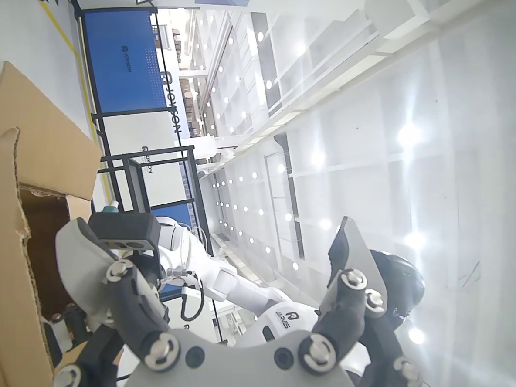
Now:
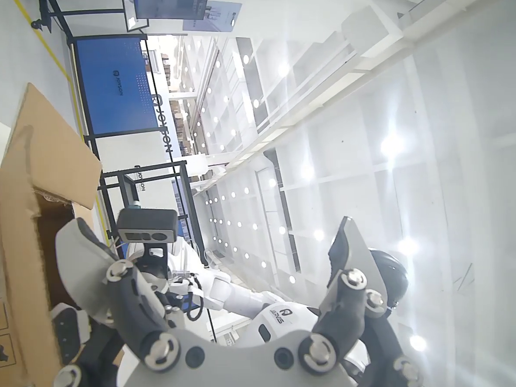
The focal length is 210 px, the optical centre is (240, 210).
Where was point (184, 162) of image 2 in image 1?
[192, 147]
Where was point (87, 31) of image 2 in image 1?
[95, 3]
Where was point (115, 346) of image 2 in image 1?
on the gripper
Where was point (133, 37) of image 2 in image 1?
[143, 10]
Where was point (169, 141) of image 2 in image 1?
[178, 122]
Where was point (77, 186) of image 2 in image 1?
[72, 177]
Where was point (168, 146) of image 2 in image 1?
[176, 127]
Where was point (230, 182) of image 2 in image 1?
[238, 166]
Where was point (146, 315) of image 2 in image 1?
on the gripper
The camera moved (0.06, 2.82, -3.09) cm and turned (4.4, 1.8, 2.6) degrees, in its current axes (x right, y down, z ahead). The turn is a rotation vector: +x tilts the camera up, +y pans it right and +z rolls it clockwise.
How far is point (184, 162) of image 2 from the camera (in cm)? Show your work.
In image 1: (192, 147)
Lens distortion: small
With the camera's turn undone = (192, 147) rotated by (-4.4, -1.8, -2.6) degrees = (184, 166)
Parallax in y = 166 - 162 = 4 px, too small to triangulate
Depth: about 119.9 cm
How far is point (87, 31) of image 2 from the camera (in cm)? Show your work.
In image 1: (95, 3)
Lens distortion: too large to triangulate
Depth: about 265.3 cm
